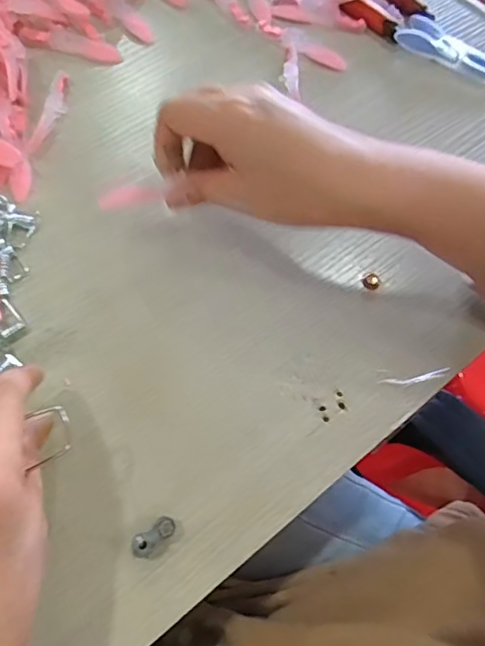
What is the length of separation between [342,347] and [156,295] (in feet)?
0.38

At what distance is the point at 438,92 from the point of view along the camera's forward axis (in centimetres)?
41.6

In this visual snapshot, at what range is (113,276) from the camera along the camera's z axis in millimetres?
335

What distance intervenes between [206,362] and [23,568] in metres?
0.15

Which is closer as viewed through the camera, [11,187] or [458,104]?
[11,187]

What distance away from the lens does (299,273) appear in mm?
340

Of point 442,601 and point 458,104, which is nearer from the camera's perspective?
point 442,601

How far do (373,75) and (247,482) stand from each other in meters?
0.32

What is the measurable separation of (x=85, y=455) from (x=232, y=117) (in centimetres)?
18.9

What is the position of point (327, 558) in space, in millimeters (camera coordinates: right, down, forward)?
(55, 155, 356)

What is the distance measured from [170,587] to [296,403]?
0.12 m

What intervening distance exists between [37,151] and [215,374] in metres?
0.21

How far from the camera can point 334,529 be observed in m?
0.36

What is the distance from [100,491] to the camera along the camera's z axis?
277 mm

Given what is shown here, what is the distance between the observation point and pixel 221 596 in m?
0.35

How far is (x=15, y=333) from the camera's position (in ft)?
1.01

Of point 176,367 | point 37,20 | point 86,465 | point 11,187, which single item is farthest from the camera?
point 37,20

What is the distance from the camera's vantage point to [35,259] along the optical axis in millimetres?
333

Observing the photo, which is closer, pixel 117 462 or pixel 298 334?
pixel 117 462

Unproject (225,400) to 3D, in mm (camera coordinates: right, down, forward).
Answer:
(-10, 44, 305)

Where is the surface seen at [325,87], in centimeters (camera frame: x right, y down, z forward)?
(6.3, -17.8, 41.3)

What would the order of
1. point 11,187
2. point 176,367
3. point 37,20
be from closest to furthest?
point 176,367, point 11,187, point 37,20

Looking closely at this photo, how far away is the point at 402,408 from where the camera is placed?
1.008ft
